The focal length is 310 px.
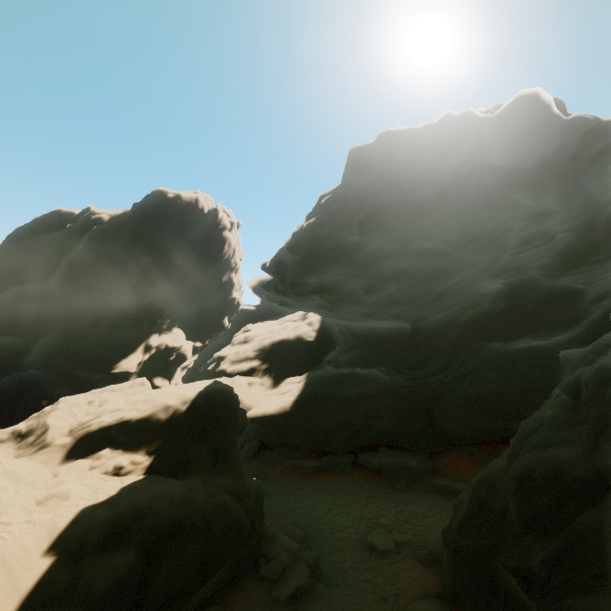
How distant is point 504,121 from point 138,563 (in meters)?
17.7

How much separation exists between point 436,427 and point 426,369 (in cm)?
433

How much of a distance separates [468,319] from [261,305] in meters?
48.7

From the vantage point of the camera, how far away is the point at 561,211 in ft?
51.2

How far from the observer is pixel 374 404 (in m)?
23.3

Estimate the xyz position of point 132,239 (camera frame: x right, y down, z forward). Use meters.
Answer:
(-20.19, -7.73, 35.59)

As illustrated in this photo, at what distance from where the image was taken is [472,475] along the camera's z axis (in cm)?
1911

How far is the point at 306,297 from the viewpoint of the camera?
1581 centimetres

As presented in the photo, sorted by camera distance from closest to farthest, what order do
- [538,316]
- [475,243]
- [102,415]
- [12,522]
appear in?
[12,522]
[102,415]
[475,243]
[538,316]

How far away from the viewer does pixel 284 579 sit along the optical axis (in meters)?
10.5

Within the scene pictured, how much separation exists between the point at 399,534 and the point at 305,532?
4.49m

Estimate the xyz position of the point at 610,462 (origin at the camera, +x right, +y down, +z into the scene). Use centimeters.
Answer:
(530, 273, 531)

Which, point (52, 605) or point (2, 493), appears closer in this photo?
point (52, 605)

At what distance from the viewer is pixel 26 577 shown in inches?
258

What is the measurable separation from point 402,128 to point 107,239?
3606 cm

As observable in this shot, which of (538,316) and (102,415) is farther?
(538,316)

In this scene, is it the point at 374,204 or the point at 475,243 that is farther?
the point at 475,243

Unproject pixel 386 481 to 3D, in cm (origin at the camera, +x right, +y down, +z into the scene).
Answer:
(537, 1172, 2033)

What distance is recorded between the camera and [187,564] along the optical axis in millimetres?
7844

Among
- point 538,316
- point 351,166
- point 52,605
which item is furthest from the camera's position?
point 538,316

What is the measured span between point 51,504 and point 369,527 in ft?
44.8

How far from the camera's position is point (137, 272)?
36.2 metres

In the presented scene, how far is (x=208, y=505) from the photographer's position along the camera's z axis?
9.48 meters
